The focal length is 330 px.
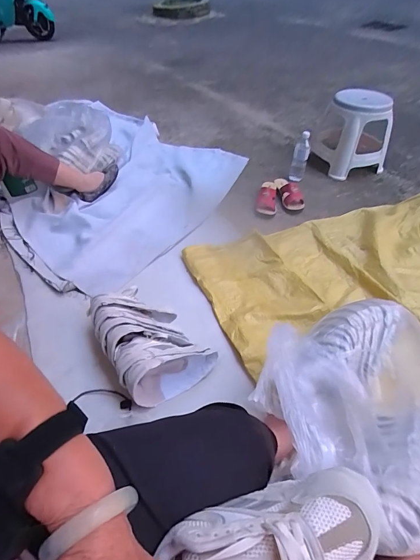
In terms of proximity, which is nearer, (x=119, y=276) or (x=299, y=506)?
(x=299, y=506)

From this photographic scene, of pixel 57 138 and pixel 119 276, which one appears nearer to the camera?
pixel 119 276

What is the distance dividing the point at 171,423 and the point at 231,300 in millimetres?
617

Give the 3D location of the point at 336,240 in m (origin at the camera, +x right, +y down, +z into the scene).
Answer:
(0.462, -0.147, 1.211)

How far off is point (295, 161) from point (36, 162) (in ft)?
3.630

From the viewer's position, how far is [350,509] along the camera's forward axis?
1.058 feet

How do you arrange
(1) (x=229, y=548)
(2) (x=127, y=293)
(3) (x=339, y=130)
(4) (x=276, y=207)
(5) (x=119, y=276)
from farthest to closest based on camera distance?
(3) (x=339, y=130)
(4) (x=276, y=207)
(5) (x=119, y=276)
(2) (x=127, y=293)
(1) (x=229, y=548)

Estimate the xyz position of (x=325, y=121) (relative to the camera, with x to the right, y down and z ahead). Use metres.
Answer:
(0.570, -0.787, 1.624)

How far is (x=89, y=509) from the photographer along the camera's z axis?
0.686ft

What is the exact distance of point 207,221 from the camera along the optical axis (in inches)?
50.55

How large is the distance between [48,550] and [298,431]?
15.84 inches

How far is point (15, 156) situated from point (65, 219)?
0.267 m

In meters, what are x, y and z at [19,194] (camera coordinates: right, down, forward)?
(-0.797, -0.359, 1.322)

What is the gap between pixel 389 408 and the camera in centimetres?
70.5

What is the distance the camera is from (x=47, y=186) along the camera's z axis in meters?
1.315

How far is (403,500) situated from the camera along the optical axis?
1.802 ft

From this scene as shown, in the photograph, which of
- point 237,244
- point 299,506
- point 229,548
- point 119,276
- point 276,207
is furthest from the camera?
point 276,207

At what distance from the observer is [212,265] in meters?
1.089

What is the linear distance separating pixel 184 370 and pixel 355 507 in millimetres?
555

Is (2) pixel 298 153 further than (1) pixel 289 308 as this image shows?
Yes

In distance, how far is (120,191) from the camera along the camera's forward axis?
1.388m

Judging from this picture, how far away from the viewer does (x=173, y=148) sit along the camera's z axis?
165.0cm

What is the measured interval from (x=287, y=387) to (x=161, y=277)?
627 millimetres
